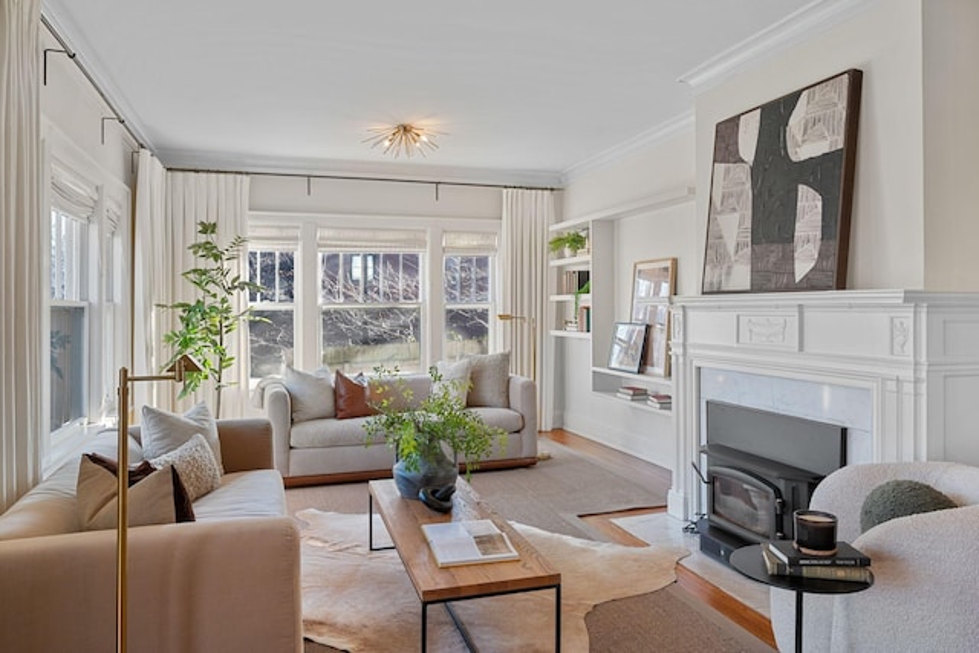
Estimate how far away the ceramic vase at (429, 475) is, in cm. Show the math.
Endpoints: (396, 486), (455, 463)
Physical span ≈ 29.0 cm
Apparent span = sqrt((455 - 396)^2 + (486 - 463)^2) = 63 px
Focal length ≈ 670 px
Distance from the camera = focal length * physical span / apparent span = 670 * 29.0 / 63 = 308.4 cm
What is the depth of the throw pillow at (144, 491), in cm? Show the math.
Endpoints: (76, 496), (188, 490)
Physical span ≈ 36.5 cm
Apparent span = sqrt((188 - 76)^2 + (496 - 490)^2) = 112 px
Distance from the camera = focal length * physical span / apparent span = 670 * 36.5 / 112 = 218.3 cm
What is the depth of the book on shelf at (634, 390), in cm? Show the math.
Endpoints: (617, 390), (648, 392)
Physical span ≈ 24.8 cm
Apparent span = sqrt((648 - 617)^2 + (392 - 390)^2) = 31 px
Distance from the camera = focal length * physical span / apparent span = 670 * 24.8 / 31 = 536.0 cm
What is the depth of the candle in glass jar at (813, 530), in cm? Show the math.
Endpoints: (816, 510), (816, 555)
Physical span ≈ 12.4 cm
Apparent span = 555 - 510 = 45 px
Distance from the camera = focal length * physical span / apparent span = 670 * 12.4 / 45 = 184.6 cm
